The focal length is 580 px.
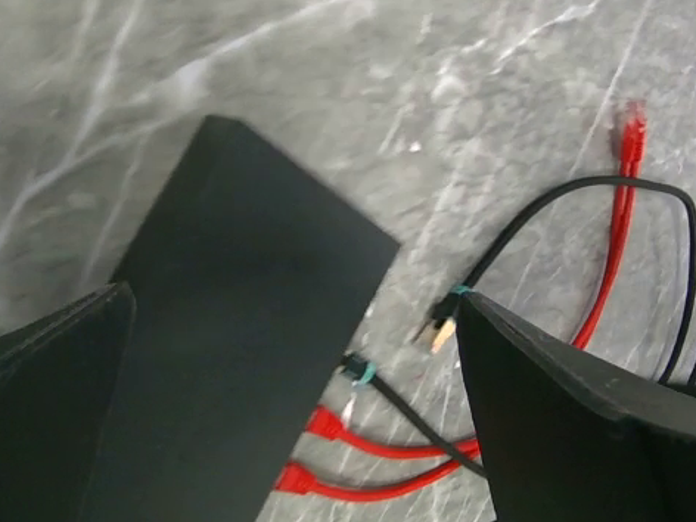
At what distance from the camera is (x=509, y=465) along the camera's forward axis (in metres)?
0.112

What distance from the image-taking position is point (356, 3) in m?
0.236

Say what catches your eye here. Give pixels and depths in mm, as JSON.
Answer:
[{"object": "loose black plug", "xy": [440, 333], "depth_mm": 328}]

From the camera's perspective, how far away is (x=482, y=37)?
11.49 inches

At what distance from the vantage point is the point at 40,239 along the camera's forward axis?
18.0 centimetres

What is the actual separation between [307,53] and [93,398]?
15.8cm

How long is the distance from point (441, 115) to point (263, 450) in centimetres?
17.7

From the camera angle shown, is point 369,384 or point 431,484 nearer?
point 369,384

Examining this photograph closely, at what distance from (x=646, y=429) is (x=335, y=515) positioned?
0.919 feet

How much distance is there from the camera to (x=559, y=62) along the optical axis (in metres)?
0.341

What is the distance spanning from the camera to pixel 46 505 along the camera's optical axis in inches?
4.07

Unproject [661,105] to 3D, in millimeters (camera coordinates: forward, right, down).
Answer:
(443, 238, -118)

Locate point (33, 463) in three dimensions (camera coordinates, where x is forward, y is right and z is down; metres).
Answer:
(0.098, -0.054, 0.035)

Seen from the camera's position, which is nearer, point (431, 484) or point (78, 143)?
point (78, 143)

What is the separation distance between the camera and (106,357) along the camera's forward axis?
0.429ft

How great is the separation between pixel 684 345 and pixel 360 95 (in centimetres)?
53.1

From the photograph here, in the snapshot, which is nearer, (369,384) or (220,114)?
(220,114)

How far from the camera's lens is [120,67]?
0.181 meters
